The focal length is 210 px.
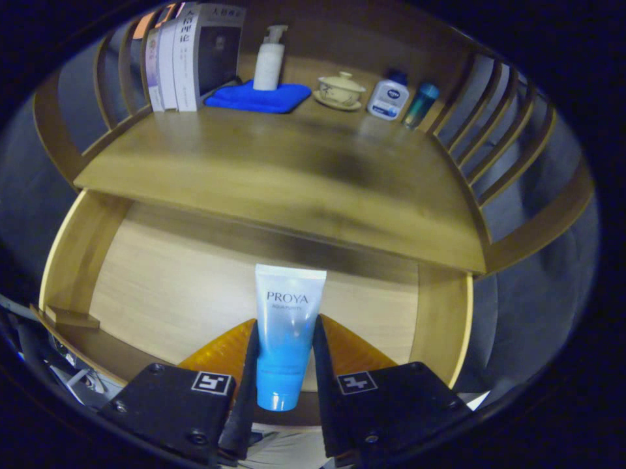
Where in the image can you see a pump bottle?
[270,62]

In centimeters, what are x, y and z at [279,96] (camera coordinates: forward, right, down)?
(25.5, -4.4, -24.9)

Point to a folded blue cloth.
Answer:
[259, 98]

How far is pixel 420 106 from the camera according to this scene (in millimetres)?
290

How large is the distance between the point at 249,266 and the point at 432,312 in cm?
26.0

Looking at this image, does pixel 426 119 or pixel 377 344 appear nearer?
pixel 377 344

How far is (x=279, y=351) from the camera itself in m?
0.113

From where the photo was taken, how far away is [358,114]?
1.015ft

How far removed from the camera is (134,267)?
20.8 centimetres

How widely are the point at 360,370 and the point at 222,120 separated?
321mm

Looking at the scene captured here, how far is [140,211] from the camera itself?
9.71 inches

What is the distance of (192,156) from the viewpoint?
178 mm

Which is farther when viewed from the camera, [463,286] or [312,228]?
[463,286]

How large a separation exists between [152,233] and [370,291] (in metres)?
0.327

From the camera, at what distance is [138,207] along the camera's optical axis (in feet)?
0.815

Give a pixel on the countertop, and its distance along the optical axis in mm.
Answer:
(285, 176), 187 mm

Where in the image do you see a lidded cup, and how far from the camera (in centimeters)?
(340,90), 25.7 centimeters

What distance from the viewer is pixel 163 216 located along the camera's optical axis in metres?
0.257

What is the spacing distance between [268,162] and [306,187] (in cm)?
5.1

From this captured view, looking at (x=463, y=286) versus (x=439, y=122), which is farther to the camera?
(x=439, y=122)

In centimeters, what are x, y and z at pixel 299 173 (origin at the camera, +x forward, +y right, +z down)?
(19.3, -1.2, -6.7)

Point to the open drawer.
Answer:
(82, 260)
